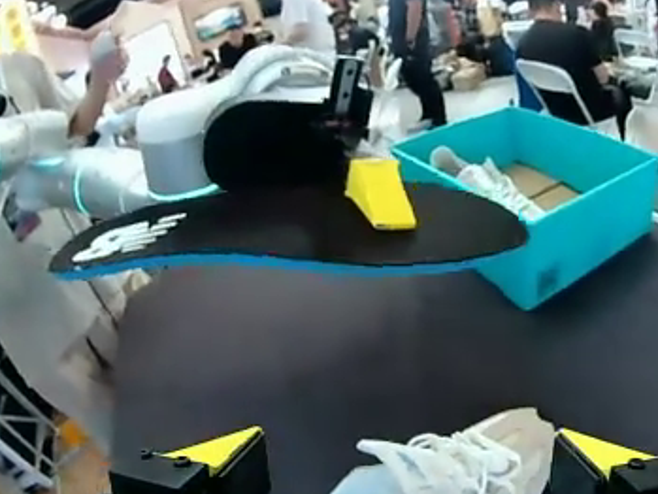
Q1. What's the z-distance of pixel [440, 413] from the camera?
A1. 39.8 centimetres

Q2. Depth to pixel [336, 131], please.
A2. 24.3 centimetres

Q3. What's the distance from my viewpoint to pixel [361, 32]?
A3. 328.6 centimetres

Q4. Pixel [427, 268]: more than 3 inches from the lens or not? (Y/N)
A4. Y

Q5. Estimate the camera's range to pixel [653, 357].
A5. 33.9 centimetres

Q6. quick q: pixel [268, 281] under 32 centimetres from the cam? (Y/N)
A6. N

